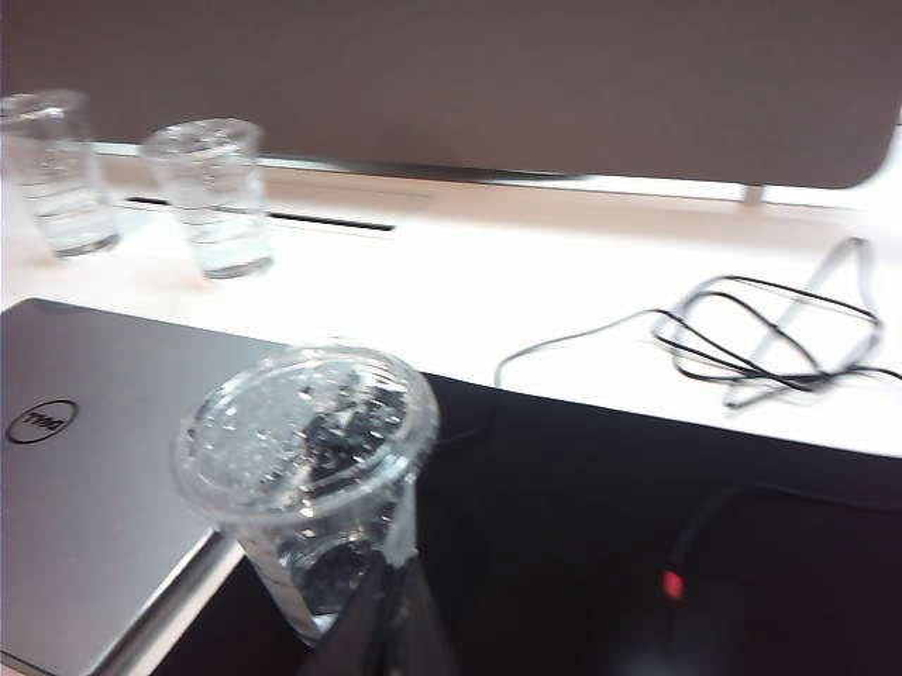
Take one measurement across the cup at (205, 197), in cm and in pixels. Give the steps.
Physical size: about 13.4 cm
Edges: (199, 121), (213, 278)
Size in pixels = sqrt((213 - 199)^2 + (278 - 121)^2) = 158 px
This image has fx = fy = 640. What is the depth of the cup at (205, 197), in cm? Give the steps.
Distance = focal length * physical size / size in pixels = 640 * 13.4 / 158 = 54.3 cm
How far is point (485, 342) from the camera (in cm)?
46.3
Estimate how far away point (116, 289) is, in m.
0.587
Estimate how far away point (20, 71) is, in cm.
90.7
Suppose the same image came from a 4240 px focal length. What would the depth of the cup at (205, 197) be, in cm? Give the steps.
Distance = focal length * physical size / size in pixels = 4240 * 13.4 / 158 = 359.6 cm
